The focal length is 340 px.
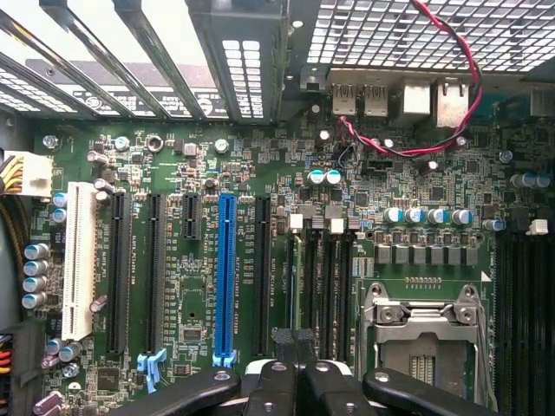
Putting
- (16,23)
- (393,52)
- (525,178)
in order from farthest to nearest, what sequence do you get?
(525,178), (393,52), (16,23)

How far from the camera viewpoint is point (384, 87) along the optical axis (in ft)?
0.613

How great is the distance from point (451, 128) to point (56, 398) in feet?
0.872

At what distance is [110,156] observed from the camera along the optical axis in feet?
0.657

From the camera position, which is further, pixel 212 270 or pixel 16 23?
pixel 212 270

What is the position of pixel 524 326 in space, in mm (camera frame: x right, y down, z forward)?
(147, 68, 201)

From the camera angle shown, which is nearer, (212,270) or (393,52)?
(393,52)

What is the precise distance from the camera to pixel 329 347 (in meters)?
0.198

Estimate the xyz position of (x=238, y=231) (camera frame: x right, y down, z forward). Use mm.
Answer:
(-23, 12, 201)

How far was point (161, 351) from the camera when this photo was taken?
194 mm

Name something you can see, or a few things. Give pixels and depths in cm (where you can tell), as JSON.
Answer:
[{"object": "red cable", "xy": [421, 152]}, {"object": "metal-framed processor socket", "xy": [421, 324], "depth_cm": 19.4}]

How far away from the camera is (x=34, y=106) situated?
179 millimetres

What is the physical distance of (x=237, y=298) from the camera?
0.199m

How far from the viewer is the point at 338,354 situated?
19.7cm

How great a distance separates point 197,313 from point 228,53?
0.144 meters

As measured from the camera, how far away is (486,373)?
0.197 m

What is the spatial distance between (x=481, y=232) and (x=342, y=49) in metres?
0.137

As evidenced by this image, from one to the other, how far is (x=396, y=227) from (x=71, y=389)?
0.212 meters
